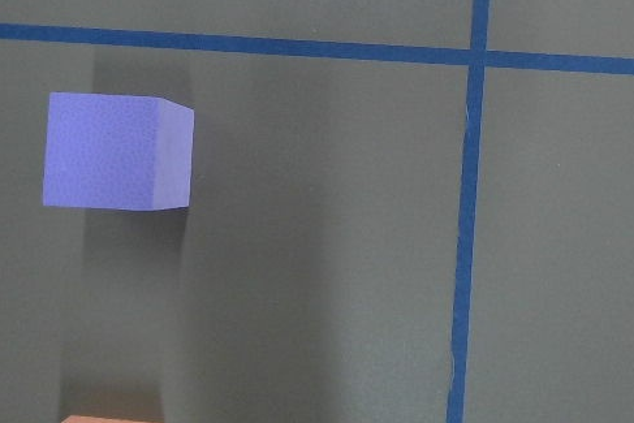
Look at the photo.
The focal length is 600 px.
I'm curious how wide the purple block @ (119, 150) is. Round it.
My estimate is 8 centimeters.
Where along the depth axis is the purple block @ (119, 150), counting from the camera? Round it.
Roughly 32 centimeters.
